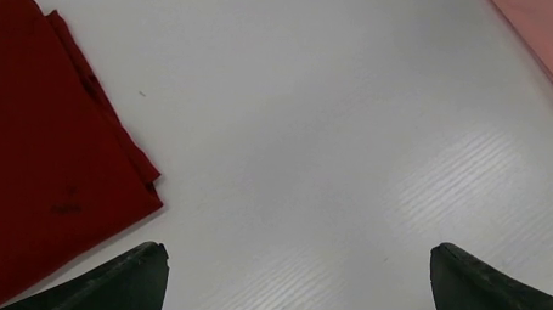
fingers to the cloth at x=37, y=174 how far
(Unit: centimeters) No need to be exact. 26 centimeters
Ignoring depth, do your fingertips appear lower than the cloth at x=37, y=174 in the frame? yes
